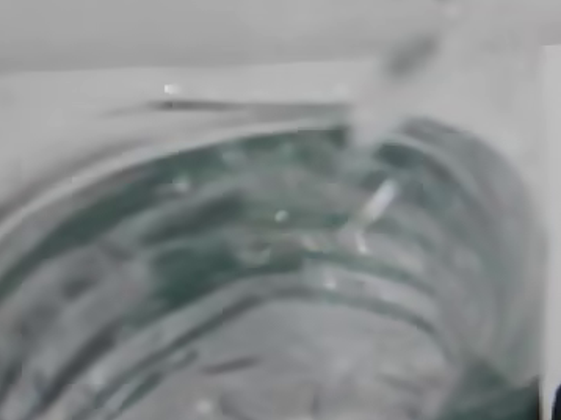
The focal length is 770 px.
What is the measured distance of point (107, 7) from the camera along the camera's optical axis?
1.242 ft

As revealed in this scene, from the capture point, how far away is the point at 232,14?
1.192 ft

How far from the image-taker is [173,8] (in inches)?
14.55

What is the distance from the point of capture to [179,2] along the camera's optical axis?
36.7 centimetres

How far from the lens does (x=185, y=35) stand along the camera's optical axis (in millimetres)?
374

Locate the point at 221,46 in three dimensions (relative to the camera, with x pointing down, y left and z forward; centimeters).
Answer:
(-7.8, 2.8, 37.2)

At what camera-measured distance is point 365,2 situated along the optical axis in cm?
34.3

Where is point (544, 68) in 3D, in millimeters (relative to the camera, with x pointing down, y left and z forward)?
(-56, -104, 301)

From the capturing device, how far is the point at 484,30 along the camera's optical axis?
1.082 ft

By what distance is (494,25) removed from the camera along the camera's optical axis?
33.0 cm

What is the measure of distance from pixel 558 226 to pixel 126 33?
0.802 ft

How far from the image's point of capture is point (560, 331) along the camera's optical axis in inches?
7.07

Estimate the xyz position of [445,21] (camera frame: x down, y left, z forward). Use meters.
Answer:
(-0.082, -0.072, 0.335)
